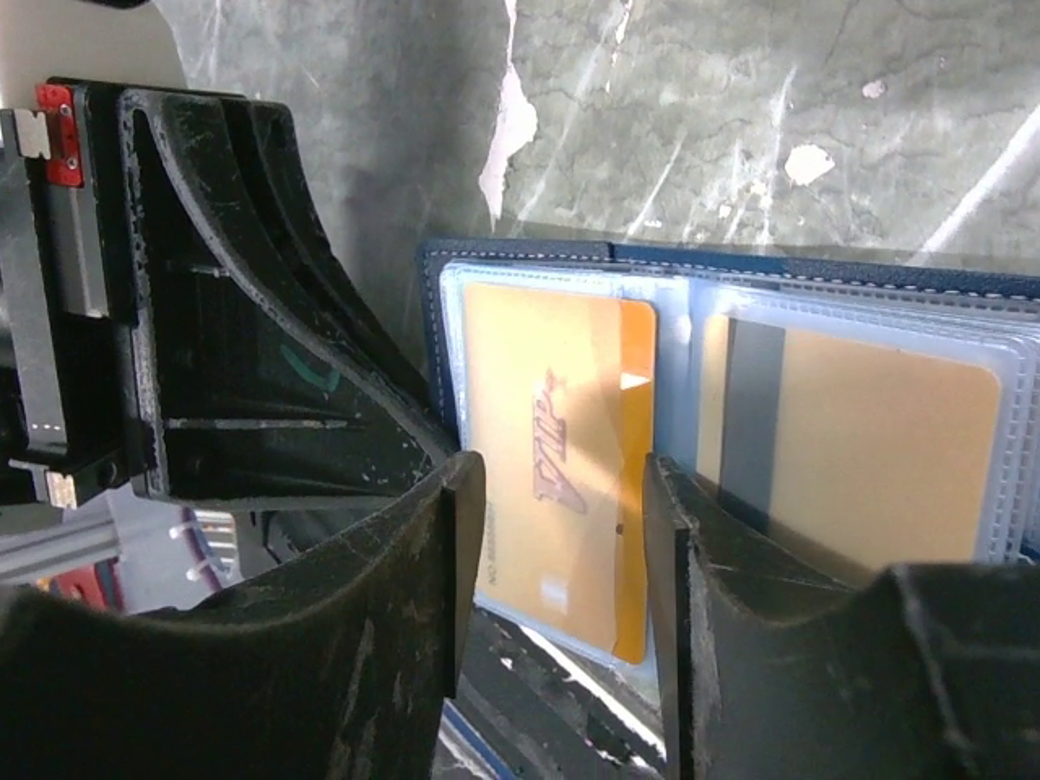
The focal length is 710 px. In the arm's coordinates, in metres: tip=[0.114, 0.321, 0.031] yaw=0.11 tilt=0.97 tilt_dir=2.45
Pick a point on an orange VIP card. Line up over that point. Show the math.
Orange VIP card: pixel (559, 345)
Where the gripper would land: (606, 460)
Offset right in the picture ≈ -0.012 m
Offset up in the picture ≈ 0.025 m
Picture right, in the arm's axes = (cos(yaw), sin(yaw)) = (cos(0.11), sin(0.11)) = (0.994, 0.110)
Picture up, in the arm's axes = (-sin(yaw), cos(yaw)) = (-0.110, 0.994)
Move = offset right · picture right + offset up · picture up = -0.012 · (0.994, 0.110) + 0.025 · (-0.110, 0.994) = (-0.015, 0.024) m
New position = tip + move = (0.114, 0.321) + (-0.015, 0.024) = (0.099, 0.345) m
Length of the move = √((-0.015)² + 0.024²) = 0.028 m
Lined up to begin with (within 0.02 m)? 0.028 ≥ 0.02, so no
